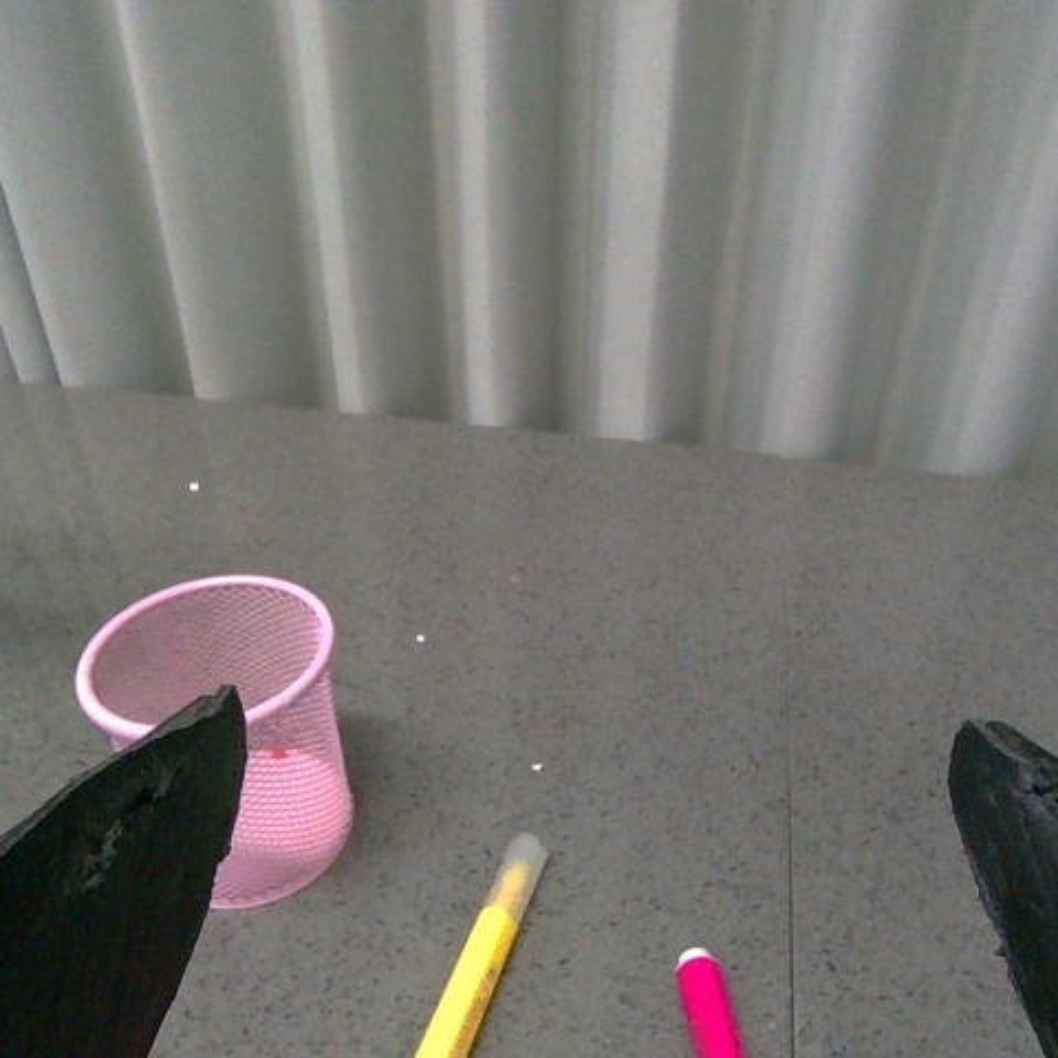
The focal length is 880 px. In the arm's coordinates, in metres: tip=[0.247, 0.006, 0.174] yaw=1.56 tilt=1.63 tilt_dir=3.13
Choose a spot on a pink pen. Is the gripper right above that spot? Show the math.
Pink pen: pixel (697, 970)
Spot straight below the gripper: below the image
Error right in the image ≈ 0.043 m
Error up in the image ≈ 0.121 m
Image right, in the arm's axes = (cos(yaw), sin(yaw)) = (cos(1.56), sin(1.56)) = (0.011, 1.000)
Image up, in the arm's axes = (-sin(yaw), cos(yaw)) = (-1.000, 0.011)
Move = error right * image right + error up * image up = 0.043 * (0.011, 1.000) + 0.121 * (-1.000, 0.011) = (-0.121, 0.044) m
Goal = tip + move = (0.247, 0.006) + (-0.121, 0.044) = (0.126, 0.050) m
Distance to move = sqrt((-0.121)^2 + 0.044^2) = 0.129 m
Lined up (within 0.02 m)? 0.129 >= 0.02, so no
